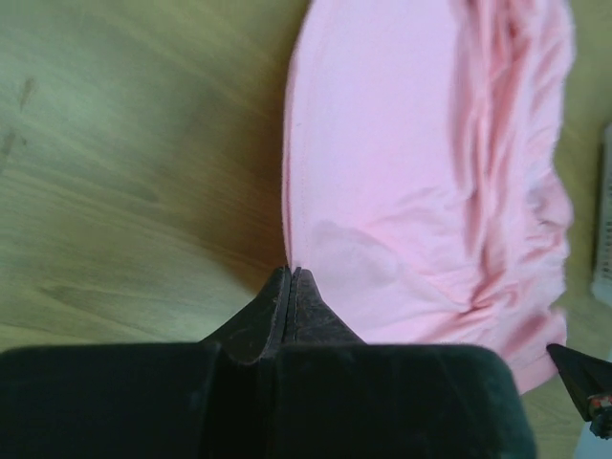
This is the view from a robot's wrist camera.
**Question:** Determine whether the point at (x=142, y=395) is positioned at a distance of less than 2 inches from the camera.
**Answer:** yes

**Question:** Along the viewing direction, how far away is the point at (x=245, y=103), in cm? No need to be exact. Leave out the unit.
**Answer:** 25

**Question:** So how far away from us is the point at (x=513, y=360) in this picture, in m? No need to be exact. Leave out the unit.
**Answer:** 0.44

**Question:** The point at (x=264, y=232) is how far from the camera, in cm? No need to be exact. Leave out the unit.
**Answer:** 27

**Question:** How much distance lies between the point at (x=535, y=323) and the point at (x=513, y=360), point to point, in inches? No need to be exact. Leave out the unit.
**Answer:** 2

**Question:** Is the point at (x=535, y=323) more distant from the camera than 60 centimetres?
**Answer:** no

